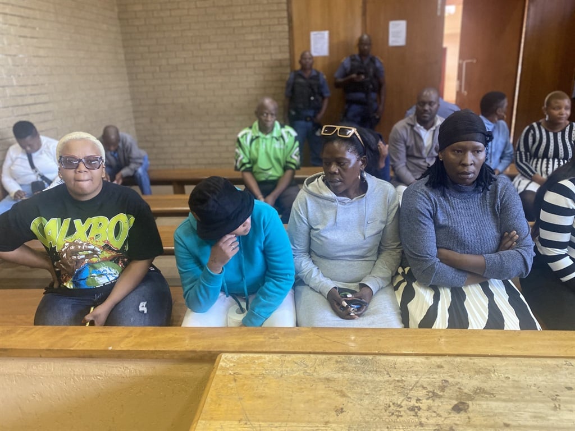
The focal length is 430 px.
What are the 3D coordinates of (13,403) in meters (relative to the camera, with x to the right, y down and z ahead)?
(-0.89, 0.62, 1.41)

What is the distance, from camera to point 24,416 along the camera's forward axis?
1.42 metres

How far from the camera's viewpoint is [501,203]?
1.79m

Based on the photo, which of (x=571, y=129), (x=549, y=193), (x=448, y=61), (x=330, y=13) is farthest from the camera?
(x=448, y=61)

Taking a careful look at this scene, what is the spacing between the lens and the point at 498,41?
607 centimetres

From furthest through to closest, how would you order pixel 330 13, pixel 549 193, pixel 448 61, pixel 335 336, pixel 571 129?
pixel 448 61 → pixel 330 13 → pixel 571 129 → pixel 549 193 → pixel 335 336

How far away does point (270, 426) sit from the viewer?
959mm

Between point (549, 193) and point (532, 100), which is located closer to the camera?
point (549, 193)

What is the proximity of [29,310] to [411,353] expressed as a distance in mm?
1953

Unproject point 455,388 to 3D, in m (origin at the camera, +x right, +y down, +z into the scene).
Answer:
(0.40, 0.42, 1.03)

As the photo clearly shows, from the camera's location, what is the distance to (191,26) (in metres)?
6.21

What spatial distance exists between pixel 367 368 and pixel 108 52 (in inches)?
247

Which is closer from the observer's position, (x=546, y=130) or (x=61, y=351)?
(x=61, y=351)

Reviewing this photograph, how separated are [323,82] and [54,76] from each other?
3.29 m

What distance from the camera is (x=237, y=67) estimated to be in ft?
20.6

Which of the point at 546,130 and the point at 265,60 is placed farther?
the point at 265,60

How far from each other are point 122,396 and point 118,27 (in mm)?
6330

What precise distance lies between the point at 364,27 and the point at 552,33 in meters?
2.48

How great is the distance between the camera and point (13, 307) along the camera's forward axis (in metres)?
2.23

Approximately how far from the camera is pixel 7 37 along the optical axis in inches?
165

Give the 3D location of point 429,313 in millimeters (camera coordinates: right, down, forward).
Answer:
(575, 398, 1740)

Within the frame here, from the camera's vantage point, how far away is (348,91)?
591cm

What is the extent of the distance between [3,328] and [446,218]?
169 cm
